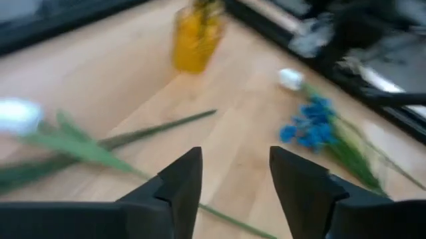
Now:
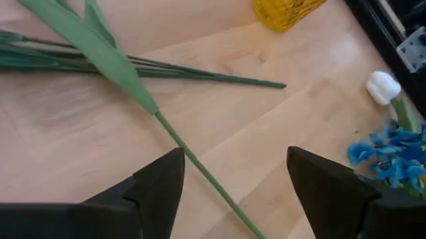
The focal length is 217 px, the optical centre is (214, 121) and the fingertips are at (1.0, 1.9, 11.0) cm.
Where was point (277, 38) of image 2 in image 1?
[200, 77]
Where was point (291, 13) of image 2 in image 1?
[200, 53]
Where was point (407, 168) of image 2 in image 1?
[320, 130]
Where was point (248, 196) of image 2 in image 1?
[214, 195]
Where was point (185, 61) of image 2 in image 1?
[138, 126]
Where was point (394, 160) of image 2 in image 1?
[309, 129]
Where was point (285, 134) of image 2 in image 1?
[227, 143]
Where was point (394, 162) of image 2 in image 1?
[310, 131]
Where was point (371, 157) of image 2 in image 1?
[296, 133]
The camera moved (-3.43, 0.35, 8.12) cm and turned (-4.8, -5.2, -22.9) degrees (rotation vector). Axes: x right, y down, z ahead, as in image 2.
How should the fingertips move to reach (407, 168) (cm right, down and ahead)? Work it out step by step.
Match in image 1: (320, 130)
Lens distortion: small
Without the rotation = (320, 130) rotated by (4.8, 5.2, 22.9) degrees = (335, 158)
Disparity in x = 335 - 407 = -72 px
Pixels from centre = 335 - 214 = 121 px
Depth = (focal length * move right - pixels from centre * move ahead) / disparity = (217 * (-3.43) - 121 * 8.12) / (-72) = (-744.31 - 982.52) / (-72) = -1726.83 / (-72) = 24.0 cm
Right of the camera: about 21.7 cm
Down from the camera: about 5.3 cm
Offset = (right, down, depth) - fingertips = (21.7, 5.3, 24.0) - (1.0, 1.9, 11.0) = (20.7, 3.4, 13.0) cm
Would closing now pinch that exact spot? no
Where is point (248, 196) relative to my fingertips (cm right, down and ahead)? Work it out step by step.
Match in image 1: (214, 195)
Lens distortion: small
Without the rotation = (214, 195) rotated by (4.8, 5.2, 22.9) degrees = (208, 174)
Disparity in x = 208 - 248 = -40 px
Pixels from centre = 208 - 214 = -6 px
Depth = (focal length * move right - pixels from centre * move ahead) / disparity = (217 * (-3.43) - (-6) * 8.12) / (-40) = (-744.31 - (-48.72)) / (-40) = -695.59 / (-40) = 17.4 cm
Right of the camera = (x - centre x) * depth / focal length = (248 - 214) * 17.4 / 217 = 2.7 cm
Down from the camera = (y - centre y) * depth / focal length = (196 - 121) * 17.4 / 217 = 6.0 cm
Offset = (right, down, depth) - fingertips = (2.7, 6.0, 17.4) - (1.0, 1.9, 11.0) = (1.7, 4.1, 6.4) cm
Would closing now pinch that exact spot? no
